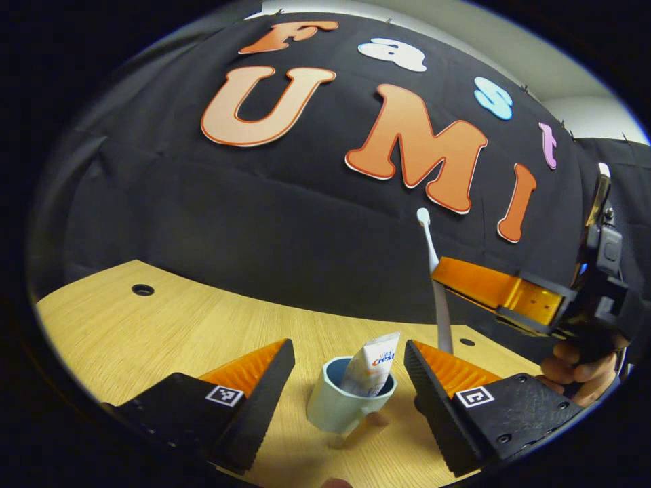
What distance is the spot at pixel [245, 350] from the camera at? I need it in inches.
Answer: 11.7 inches
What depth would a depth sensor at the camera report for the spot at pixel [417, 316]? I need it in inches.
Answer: 22.1 inches
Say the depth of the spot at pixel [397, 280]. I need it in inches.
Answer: 20.8 inches
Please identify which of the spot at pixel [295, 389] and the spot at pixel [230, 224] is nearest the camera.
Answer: the spot at pixel [295, 389]
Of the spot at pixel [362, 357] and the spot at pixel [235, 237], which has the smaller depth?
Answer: the spot at pixel [362, 357]
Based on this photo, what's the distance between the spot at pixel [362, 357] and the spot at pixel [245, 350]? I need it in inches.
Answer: 9.5 inches
